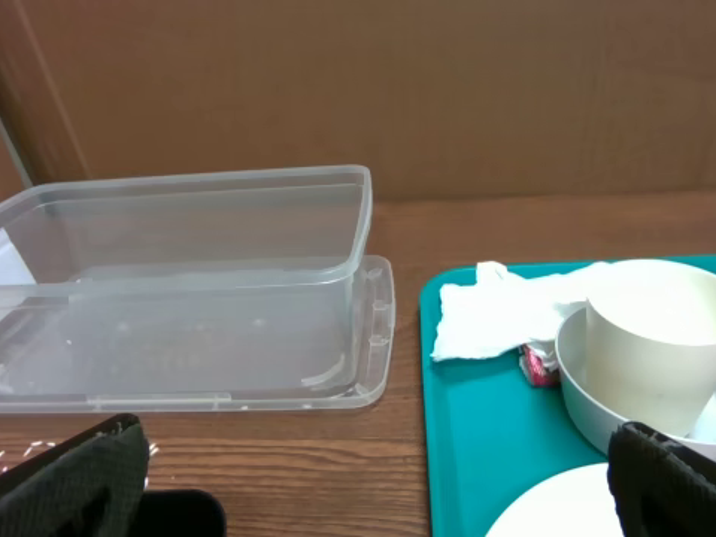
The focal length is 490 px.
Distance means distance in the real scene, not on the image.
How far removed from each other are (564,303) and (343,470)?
181 millimetres

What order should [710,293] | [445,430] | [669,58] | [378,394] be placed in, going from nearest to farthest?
[710,293] → [445,430] → [378,394] → [669,58]

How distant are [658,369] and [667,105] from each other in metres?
0.431

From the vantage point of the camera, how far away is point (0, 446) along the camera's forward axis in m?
0.326

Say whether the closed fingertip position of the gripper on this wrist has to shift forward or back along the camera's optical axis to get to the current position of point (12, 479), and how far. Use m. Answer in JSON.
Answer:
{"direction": "back", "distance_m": 0.027}

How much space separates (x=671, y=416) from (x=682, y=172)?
44.0cm

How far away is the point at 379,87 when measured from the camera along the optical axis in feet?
1.823

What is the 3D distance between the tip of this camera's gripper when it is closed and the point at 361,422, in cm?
22.6

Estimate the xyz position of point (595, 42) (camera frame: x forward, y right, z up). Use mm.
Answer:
(498, 252, 240)

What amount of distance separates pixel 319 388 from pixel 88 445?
0.846 ft

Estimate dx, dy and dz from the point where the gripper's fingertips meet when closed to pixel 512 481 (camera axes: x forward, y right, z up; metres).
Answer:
(0.166, 0.081, -0.083)

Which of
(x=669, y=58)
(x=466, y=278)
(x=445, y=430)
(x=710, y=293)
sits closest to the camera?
(x=710, y=293)

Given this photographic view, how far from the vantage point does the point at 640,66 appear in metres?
0.505

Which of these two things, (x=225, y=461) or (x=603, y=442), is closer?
(x=603, y=442)

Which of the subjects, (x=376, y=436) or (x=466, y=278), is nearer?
(x=376, y=436)

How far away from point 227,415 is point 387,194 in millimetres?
377

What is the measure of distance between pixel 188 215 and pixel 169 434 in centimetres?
20.9

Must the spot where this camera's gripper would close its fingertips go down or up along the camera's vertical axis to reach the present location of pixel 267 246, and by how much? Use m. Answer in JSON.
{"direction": "up", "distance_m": 0.054}

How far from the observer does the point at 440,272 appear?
1.499 ft

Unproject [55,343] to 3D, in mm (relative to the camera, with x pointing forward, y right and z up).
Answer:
(327, -199, -50)

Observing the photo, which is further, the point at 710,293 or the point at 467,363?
the point at 467,363

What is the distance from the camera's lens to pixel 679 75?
505 millimetres

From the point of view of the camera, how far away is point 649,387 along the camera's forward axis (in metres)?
0.229

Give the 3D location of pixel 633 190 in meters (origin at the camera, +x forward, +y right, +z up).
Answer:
(0.578, 0.339, 0.097)

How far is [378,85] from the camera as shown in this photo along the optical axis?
1.820 feet

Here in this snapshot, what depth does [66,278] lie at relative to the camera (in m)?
0.481

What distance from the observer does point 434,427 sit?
285mm
